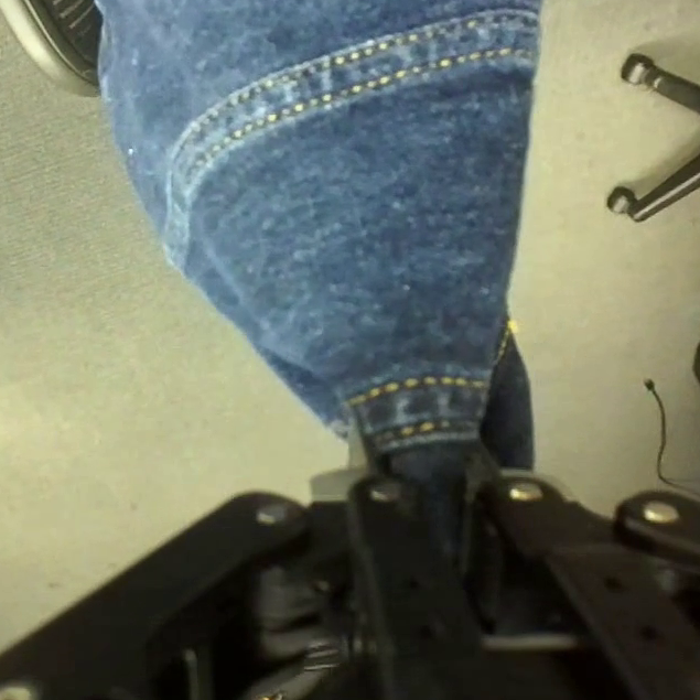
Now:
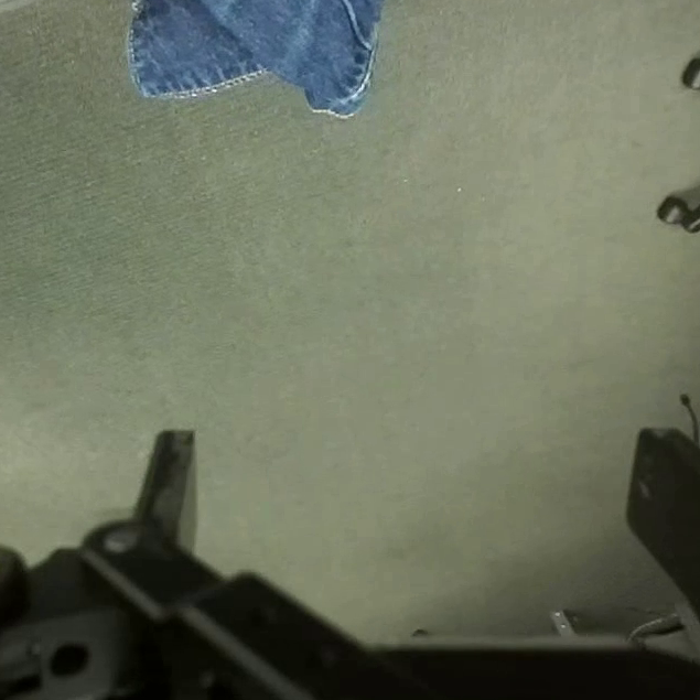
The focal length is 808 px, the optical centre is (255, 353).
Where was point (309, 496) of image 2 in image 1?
[278, 470]
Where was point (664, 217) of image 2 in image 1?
[612, 207]
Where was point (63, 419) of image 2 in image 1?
[37, 390]
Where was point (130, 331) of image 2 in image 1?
[96, 308]
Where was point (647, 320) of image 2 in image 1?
[604, 306]
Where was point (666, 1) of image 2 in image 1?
out of view
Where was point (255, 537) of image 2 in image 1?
hidden
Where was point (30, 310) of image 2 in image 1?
out of view
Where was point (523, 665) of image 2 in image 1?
on the gripper
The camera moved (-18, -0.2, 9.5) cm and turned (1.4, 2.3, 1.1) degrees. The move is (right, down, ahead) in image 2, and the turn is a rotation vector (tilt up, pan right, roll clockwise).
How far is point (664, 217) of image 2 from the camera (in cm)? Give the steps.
Match in image 1: (612, 207)
Lens distortion: small
Without the rotation = (612, 207) rotated by (-1.4, -2.3, -1.1) degrees = (570, 223)
Parallax in x = 570 - 664 = -94 px
Pixels from centre = 570 - 255 = 315 px
Depth = (focal length · move right - pixels from centre · move ahead) / parallax = (808 · (-18) - 315 · 9.5) / (-94) = (-14544 - 2992.5) / (-94) = -17536.5 / (-94) = 186.6 cm
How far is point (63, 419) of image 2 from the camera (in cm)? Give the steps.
Match in image 1: (37, 390)
Lens distortion: small
Without the rotation = (37, 390) rotated by (-1.4, -2.3, -1.1) degrees = (2, 415)
Parallax in x = 2 - 63 = -61 px
Pixels from centre = 2 - 255 = -253 px
Depth = (focal length · move right - pixels from centre · move ahead) / parallax = (808 · (-18) - (-253) · 9.5) / (-61) = (-14544 - (-2403.5)) / (-61) = -12140.5 / (-61) = 199.0 cm
